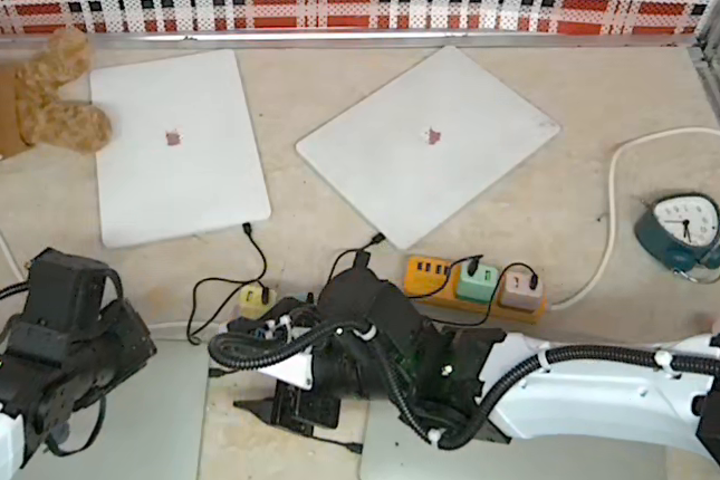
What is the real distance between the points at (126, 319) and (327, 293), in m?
0.213
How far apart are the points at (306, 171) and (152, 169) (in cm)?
20.4
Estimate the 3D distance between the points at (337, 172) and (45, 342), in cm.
50.9
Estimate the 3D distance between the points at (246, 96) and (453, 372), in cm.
59.0
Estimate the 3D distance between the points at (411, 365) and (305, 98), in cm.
56.1
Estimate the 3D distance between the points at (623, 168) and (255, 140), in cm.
48.9
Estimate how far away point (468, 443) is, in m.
0.608
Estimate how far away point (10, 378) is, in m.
0.605
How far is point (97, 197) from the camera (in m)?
1.051
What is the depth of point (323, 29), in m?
1.281
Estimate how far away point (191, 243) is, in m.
1.021
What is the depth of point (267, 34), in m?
1.287
